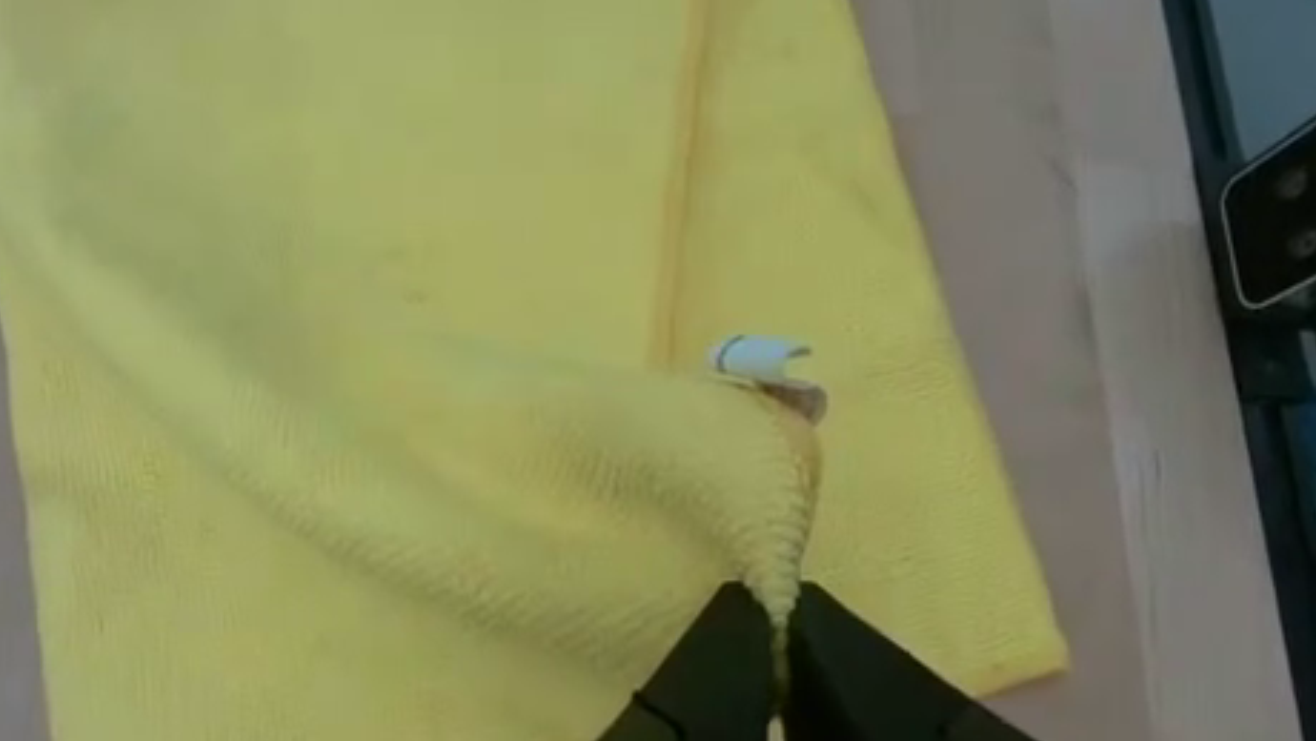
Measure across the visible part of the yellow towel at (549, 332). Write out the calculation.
True size ≈ 21.7 cm
Edge pixels: (15, 412), (932, 276)
Apparent size = √((932 - 15)² + (412 - 276)²) = 927 px
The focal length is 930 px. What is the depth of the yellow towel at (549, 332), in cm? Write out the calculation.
Distance from the camera = focal length · true size / apparent size = 930 · 21.7 / 927 = 21.8 cm
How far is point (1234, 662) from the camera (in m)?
0.233
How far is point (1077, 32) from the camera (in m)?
0.291
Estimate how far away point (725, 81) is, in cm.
25.3
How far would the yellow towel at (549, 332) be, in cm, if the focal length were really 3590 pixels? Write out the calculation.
Distance from the camera = focal length · true size / apparent size = 3590 · 21.7 / 927 = 84.0 cm
